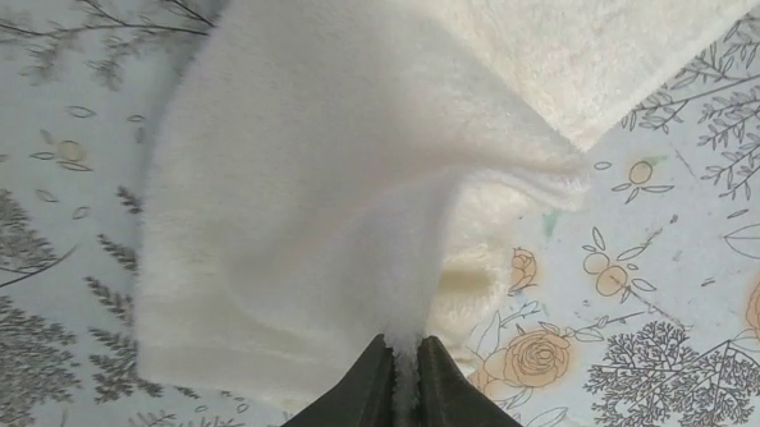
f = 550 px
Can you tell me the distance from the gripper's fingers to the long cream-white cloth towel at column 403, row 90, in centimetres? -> 7.7 cm from the fingertips.
